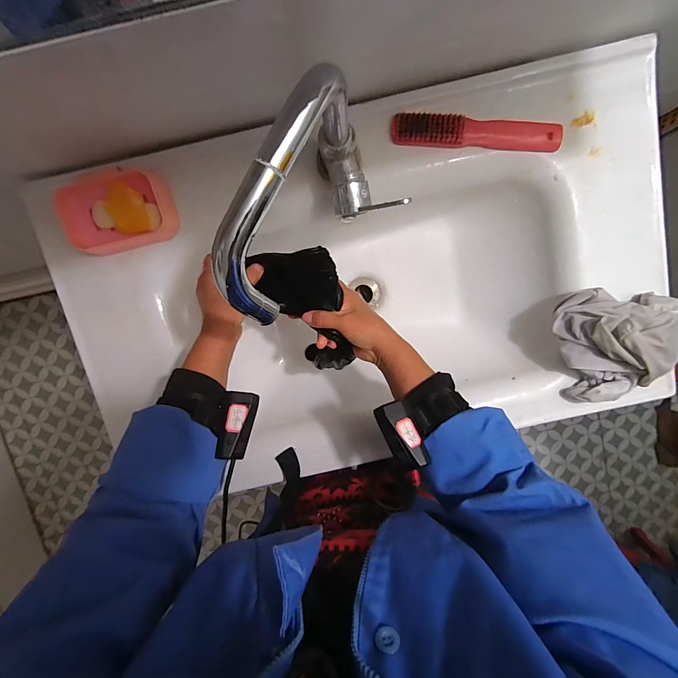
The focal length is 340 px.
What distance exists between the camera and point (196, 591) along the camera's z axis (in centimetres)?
24.8

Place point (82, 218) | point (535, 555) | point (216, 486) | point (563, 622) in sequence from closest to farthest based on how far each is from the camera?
1. point (563, 622)
2. point (535, 555)
3. point (216, 486)
4. point (82, 218)

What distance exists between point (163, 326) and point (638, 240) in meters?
0.659

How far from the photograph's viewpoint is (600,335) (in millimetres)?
404

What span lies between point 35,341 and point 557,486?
5.179 feet

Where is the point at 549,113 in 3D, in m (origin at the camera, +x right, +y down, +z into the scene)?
(0.266, -0.284, 0.419)

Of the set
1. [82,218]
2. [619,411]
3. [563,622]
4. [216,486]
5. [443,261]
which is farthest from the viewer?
[619,411]

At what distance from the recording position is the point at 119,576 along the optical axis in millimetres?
251

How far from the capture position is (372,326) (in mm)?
392

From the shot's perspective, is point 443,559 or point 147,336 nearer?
point 443,559

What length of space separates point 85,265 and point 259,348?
25.6 centimetres

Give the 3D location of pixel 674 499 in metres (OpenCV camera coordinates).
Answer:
(1.289, 0.614, 1.254)

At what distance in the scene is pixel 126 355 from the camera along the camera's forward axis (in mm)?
476

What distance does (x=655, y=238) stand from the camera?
1.425 feet

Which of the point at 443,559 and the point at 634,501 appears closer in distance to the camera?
the point at 443,559

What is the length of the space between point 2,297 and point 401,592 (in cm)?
155.1

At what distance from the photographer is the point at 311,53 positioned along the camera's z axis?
1.256 feet

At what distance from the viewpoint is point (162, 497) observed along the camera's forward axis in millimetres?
313

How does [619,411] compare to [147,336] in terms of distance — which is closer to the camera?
[147,336]

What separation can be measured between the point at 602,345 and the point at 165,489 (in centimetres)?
50.7

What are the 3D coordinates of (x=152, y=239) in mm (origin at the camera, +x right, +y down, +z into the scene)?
(-230, -123, 433)

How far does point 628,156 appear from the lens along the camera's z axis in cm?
41.9

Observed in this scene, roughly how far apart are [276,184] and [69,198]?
0.343m
